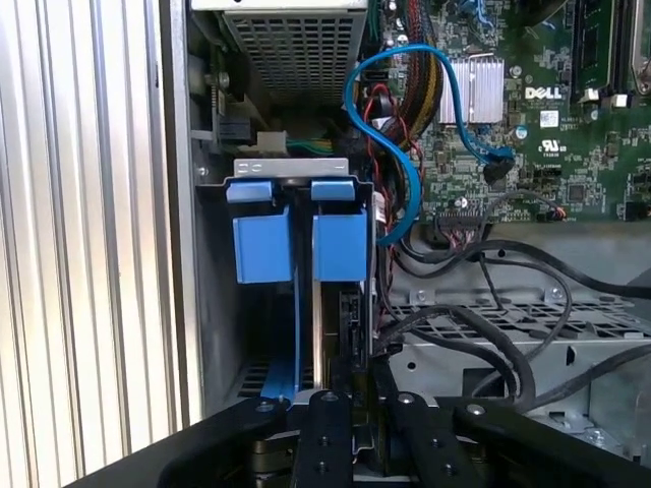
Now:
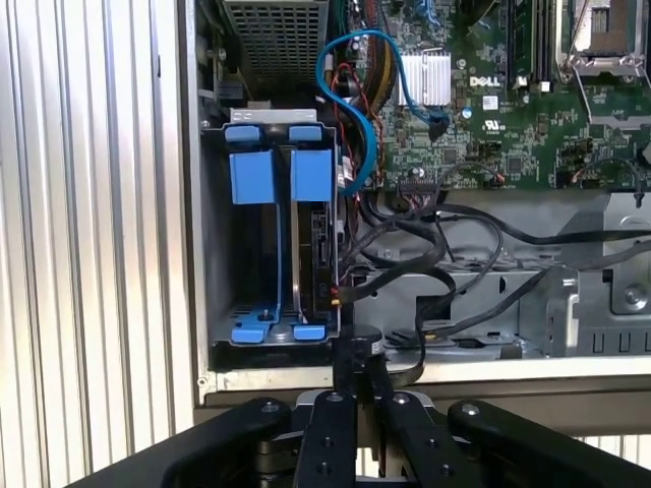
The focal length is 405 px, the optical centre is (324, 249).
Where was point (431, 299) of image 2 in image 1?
[482, 373]
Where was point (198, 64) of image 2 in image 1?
[192, 96]
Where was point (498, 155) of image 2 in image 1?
[557, 181]
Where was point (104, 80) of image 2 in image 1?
[93, 95]
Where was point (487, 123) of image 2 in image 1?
[545, 143]
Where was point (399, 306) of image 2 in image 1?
[441, 379]
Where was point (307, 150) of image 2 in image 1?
[335, 215]
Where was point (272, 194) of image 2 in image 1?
[288, 269]
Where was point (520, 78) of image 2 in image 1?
[590, 91]
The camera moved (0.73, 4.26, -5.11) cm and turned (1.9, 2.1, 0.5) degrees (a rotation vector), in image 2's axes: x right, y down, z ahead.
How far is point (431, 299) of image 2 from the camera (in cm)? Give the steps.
Same point in image 1: (482, 373)
Lens distortion: small
With the camera's turn undone = (482, 373) rotated by (-1.9, -2.1, -0.5) degrees = (468, 385)
Disparity in y = 385 - 299 = 86 px
Pixels from centre = 385 - 249 = 136 px
Depth = (focal length * move down - pixels from centre * move ahead) / disparity = (405 * 4.26 - 136 * (-5.11)) / 86 = (1725.3 - (-694.96)) / 86 = 2420.26 / 86 = 28.1 cm
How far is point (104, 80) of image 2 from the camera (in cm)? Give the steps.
Same point in image 1: (93, 95)
Lens distortion: small
With the camera's turn undone = (93, 95) rotated by (-1.9, -2.1, -0.5) degrees = (75, 109)
Disparity in x = 75 - 104 = -29 px
Pixels from centre = 75 - 324 = -249 px
Depth = (focal length * move right - pixels from centre * move ahead) / disparity = (405 * 0.73 - (-249) * (-5.11)) / (-29) = (295.65 - 1272.39) / (-29) = -976.74 / (-29) = 33.7 cm
